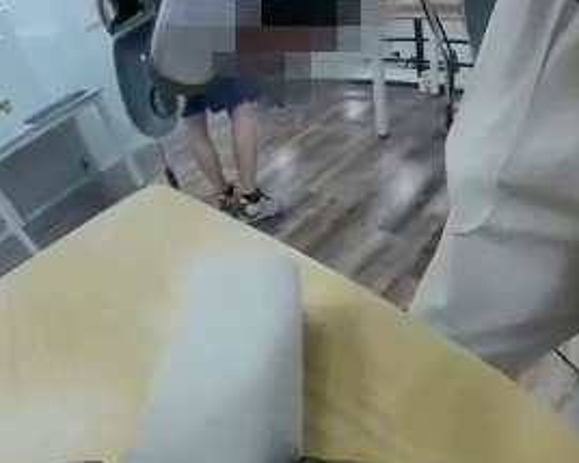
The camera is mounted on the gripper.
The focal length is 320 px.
need distance point (322, 293) to point (176, 399)
Report lengths in cm. Reply in plain English.
=> roughly 11.5 cm
Tell me how far it is between point (294, 141) and point (346, 306). Report lengths in cm. Reply in plain English.
=> Around 239.3 cm.
Give the depth of point (346, 306) relative to the camera. Report lengths in cm. Reply in plain English.
=> About 18.2 cm from the camera.
For this photo, is point (322, 293) or point (294, 141) closer to the camera? Reply in plain English.
=> Point (322, 293) is nearer.
Please tell me the depth of point (27, 316) as seen from the camera. Report lengths in cm. Reply in plain English.
=> I'd estimate 21.0 cm.
hey which is further back, point (33, 172) or point (176, 399)
Reply in plain English.
=> It would be point (33, 172).
what depth is point (72, 345) at
Report lengths in cm. Reply in plain English.
=> The depth is 18.1 cm.
